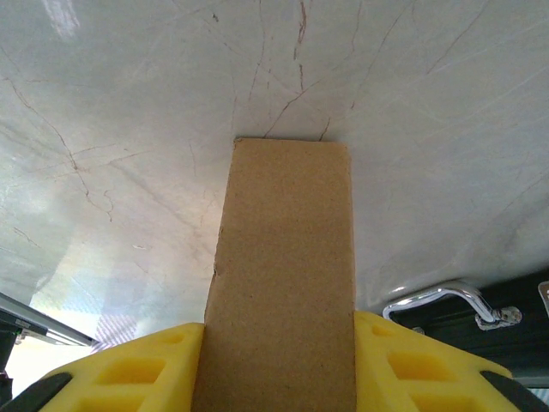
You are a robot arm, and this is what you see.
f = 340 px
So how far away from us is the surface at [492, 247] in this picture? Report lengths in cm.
20 cm.
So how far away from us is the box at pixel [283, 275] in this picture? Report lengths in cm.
9 cm.
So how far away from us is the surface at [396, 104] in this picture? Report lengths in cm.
11 cm.
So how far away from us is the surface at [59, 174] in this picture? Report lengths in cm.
15 cm.
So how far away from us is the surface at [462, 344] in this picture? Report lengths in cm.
27 cm.
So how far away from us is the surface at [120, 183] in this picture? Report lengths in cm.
15 cm.
